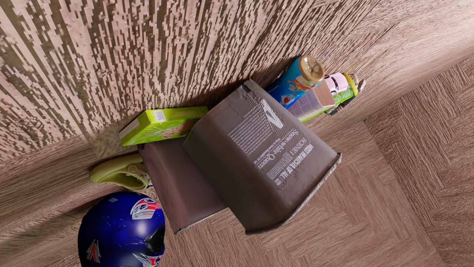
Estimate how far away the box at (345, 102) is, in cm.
104.8
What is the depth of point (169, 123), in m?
0.601
